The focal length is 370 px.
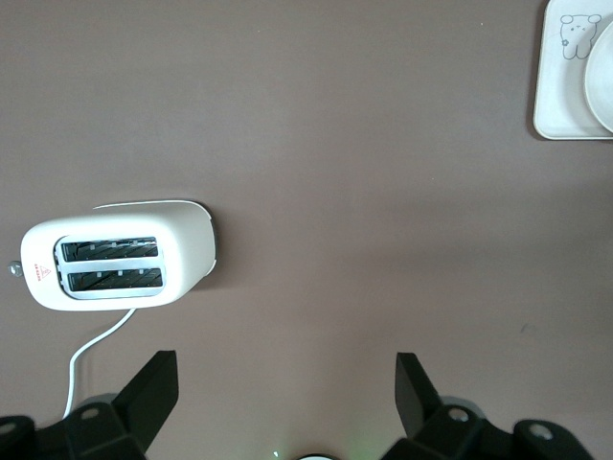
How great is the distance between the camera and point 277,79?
0.588 meters

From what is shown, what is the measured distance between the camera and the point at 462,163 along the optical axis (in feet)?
1.992

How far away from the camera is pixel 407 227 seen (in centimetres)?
62.8

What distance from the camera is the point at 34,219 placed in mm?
638

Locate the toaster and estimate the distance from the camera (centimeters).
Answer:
[119,264], 50.2 centimeters

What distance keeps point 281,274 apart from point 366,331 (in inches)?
7.23

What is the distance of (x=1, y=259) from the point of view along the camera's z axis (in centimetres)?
65.2

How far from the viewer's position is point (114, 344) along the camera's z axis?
0.678 m

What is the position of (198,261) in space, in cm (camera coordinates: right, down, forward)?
(-16.3, 4.0, 54.5)

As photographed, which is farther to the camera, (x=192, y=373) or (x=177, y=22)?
(x=192, y=373)

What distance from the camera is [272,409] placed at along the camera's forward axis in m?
0.696

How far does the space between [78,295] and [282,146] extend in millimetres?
370

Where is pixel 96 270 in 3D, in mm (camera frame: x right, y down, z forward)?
(-291, 50, 504)

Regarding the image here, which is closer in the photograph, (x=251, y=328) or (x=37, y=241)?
(x=37, y=241)

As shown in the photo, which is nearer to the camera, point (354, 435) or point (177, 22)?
point (177, 22)

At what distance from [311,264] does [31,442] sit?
0.550 meters

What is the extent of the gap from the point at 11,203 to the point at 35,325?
0.223 m

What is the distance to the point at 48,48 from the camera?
0.585 m
